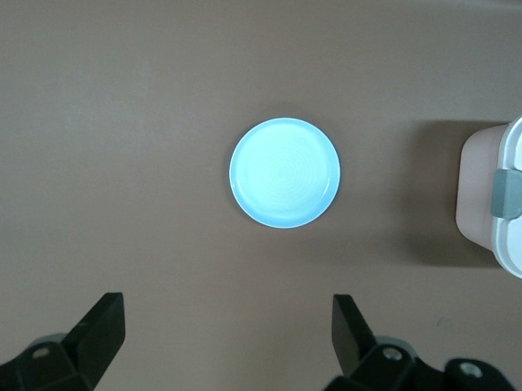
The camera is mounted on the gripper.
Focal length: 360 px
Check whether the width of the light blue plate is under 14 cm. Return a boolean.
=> false
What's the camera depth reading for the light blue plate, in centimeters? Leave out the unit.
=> 60.6
